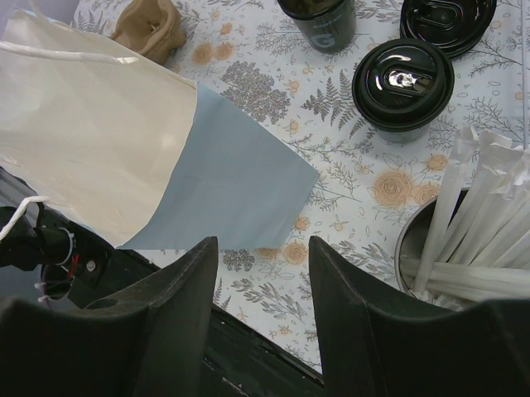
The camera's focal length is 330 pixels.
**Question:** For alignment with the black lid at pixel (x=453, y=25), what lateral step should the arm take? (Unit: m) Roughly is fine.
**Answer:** 0.20 right

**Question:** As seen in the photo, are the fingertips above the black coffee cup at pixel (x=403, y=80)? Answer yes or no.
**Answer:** no

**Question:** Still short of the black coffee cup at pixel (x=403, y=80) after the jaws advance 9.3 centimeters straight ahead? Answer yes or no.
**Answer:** yes

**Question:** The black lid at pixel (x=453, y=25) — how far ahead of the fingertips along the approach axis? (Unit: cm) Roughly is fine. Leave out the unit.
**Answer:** 29

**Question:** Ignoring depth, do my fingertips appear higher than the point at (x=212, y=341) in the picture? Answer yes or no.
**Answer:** yes

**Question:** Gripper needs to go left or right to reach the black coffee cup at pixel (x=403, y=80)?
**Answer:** right

